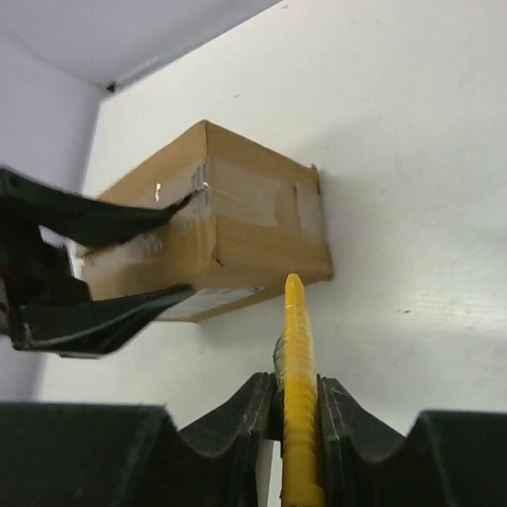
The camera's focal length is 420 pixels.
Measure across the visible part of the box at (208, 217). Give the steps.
Actual size ≈ 22.2 cm
Opposite edges: (83, 258), (318, 183)
Apparent size = √((318 - 83)² + (258 - 183)²) = 247 px
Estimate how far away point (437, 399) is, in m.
0.274
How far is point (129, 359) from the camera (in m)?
0.569
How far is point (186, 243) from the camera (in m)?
0.270
